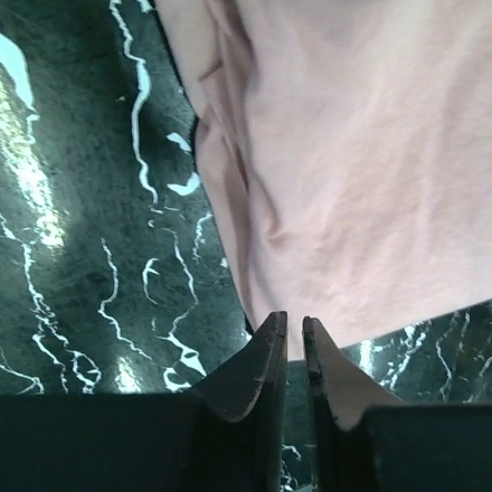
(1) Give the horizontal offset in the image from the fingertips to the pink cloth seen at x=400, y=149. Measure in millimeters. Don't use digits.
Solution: right by forty-six millimetres
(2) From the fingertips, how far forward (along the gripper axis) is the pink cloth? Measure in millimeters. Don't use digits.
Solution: eighty-seven millimetres
